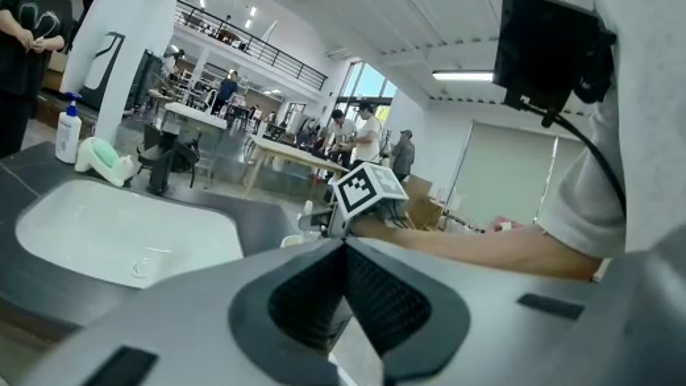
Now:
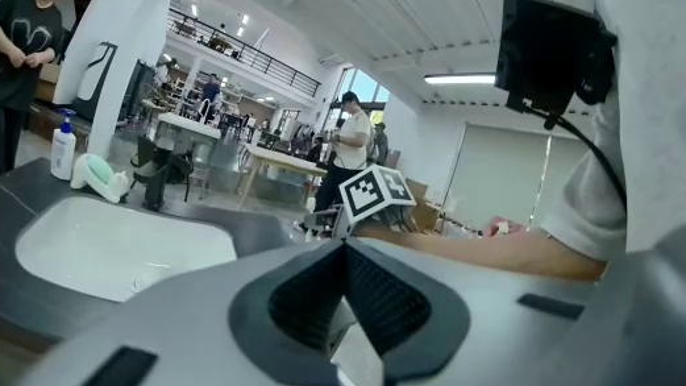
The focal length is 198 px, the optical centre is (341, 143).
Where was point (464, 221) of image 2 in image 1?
[467, 220]
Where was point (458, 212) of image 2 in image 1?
[462, 210]
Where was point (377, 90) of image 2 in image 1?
[384, 85]
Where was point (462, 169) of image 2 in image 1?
[468, 167]
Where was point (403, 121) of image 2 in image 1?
[409, 117]
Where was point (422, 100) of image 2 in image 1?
[429, 96]
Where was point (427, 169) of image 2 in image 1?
[432, 166]
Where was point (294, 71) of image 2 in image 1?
[301, 65]
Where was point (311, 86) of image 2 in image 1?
[318, 79]
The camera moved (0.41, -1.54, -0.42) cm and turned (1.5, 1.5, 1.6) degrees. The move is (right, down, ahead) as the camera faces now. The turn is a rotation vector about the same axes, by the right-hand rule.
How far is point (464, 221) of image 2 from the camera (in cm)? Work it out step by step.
In image 1: (467, 220)
Lens distortion: too large to triangulate
Depth ≈ 326.3 cm
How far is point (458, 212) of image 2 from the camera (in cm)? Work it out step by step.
In image 1: (462, 210)
Lens distortion: too large to triangulate
Depth ≈ 338.9 cm
